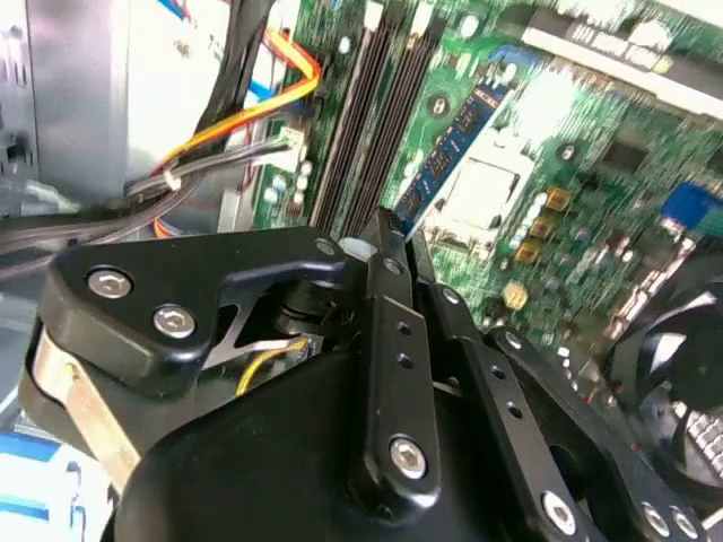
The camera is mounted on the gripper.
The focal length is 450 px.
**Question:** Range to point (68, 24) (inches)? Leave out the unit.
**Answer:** 9.4

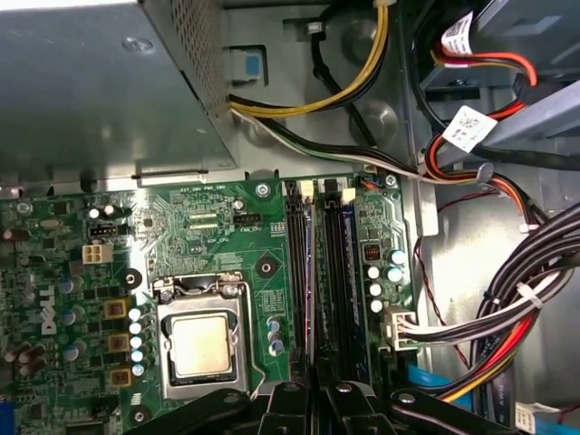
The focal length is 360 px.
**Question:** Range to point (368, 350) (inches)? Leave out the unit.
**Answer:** 7.1

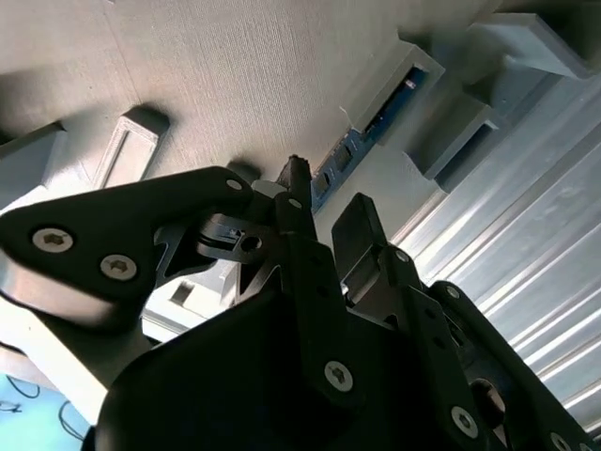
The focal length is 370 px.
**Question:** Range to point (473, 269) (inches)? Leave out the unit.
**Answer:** 8.3

